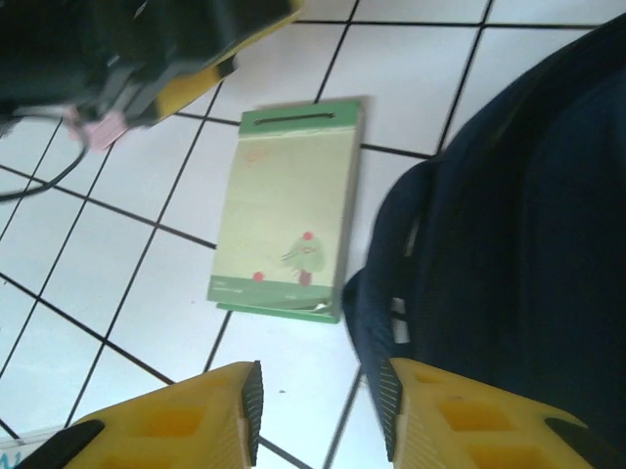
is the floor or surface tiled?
Yes, it's tiled.
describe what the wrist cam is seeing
A pad with a small tree-like drawing on its cover lies on white square tiles with dark grout lines. Dark navy fabric fills the right side, and a blurry dark object with yellow parts hangs in at the top left. Two yellow gripper fingers with dark tips reach in from the bottom.
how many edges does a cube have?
A cube has 12 edges.
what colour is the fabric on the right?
Dark navy blue
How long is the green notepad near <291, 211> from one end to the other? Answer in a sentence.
Based on the photo, the length of the green notepad near <291, 211> is estimated at 14.7 cm.
